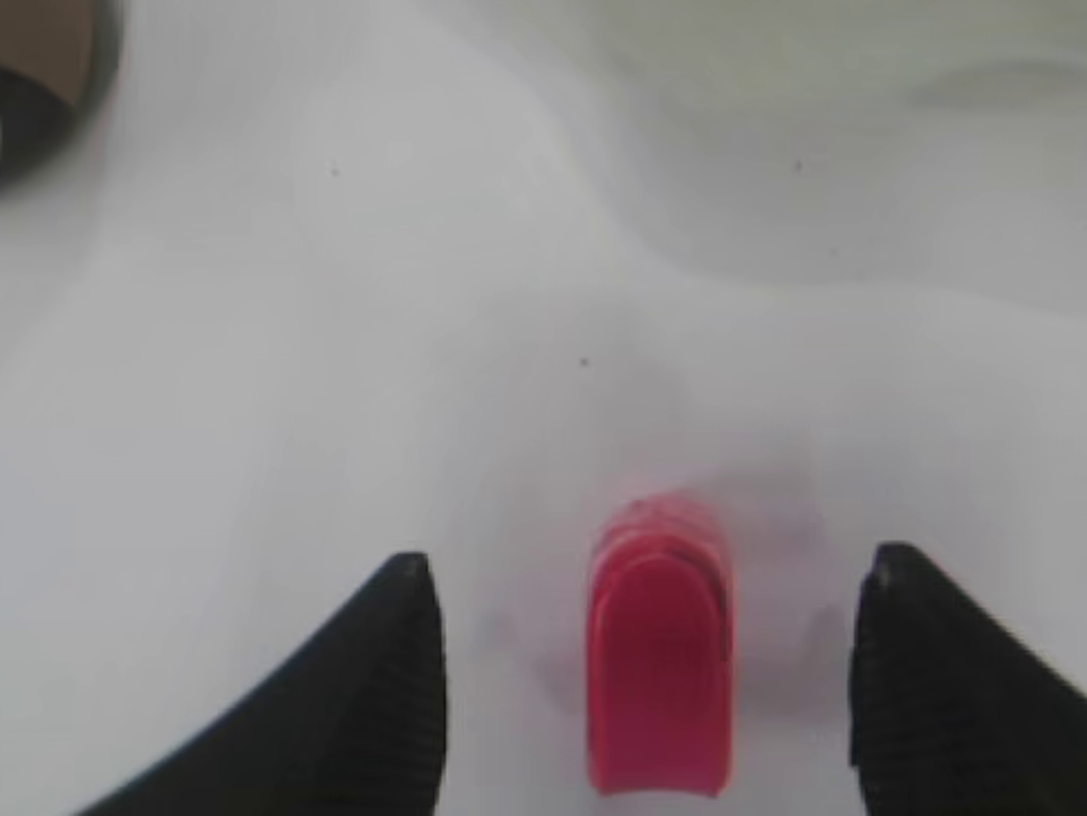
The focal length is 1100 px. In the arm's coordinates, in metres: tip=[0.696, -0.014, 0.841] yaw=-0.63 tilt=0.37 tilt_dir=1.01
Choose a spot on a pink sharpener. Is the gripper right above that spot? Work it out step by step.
Pink sharpener: pixel (662, 671)
Where the gripper would land: (642, 538)
Gap right in the image ≈ 0.002 m
Gap up in the image ≈ -0.017 m
Image right, in the arm's axes = (cos(yaw), sin(yaw)) = (cos(-0.63), sin(-0.63)) = (0.808, -0.589)
Image up, in the arm's axes = (-sin(yaw), cos(yaw)) = (0.589, 0.808)
Move = gap right × image right + gap up × image up = 0.002 × (0.808, -0.589) + (-0.017) × (0.589, 0.808) = (-0.008, -0.015) m
Target = tip + move = (0.696, -0.014) + (-0.008, -0.015) = (0.688, -0.029) m
Length of the move = √((-0.008)² + (-0.015)²) = 0.017 m
Lined up (within 0.02 m)? 0.017 < 0.02, so yes
